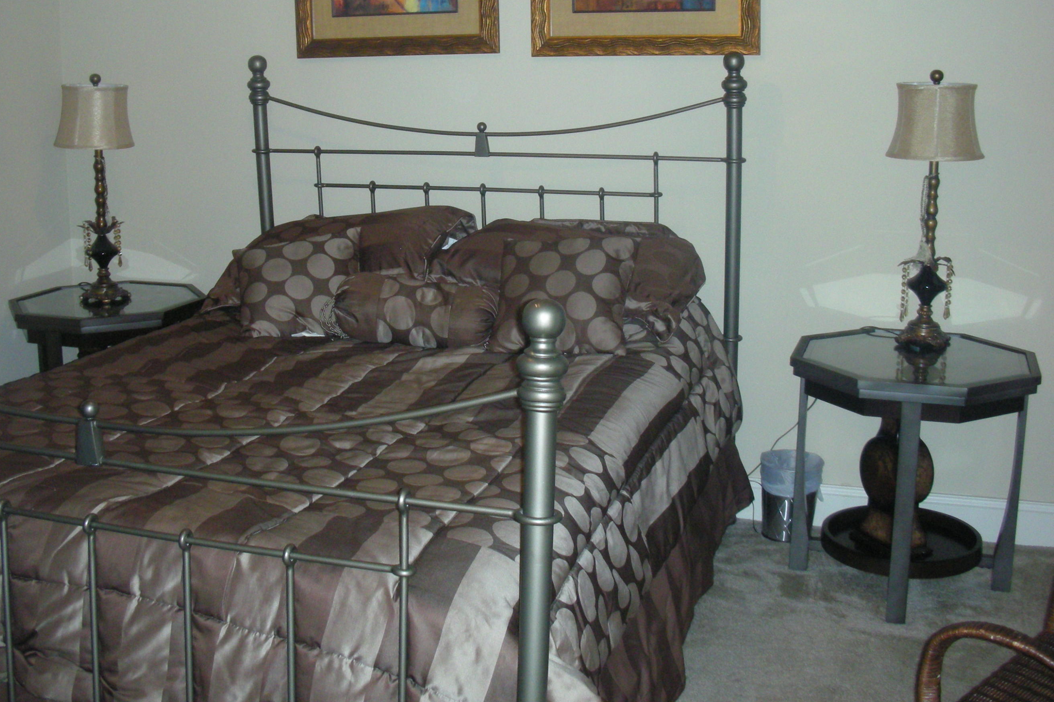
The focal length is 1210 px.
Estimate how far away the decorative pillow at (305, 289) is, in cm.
346.6
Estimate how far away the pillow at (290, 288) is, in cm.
346.6
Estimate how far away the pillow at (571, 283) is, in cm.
324.4
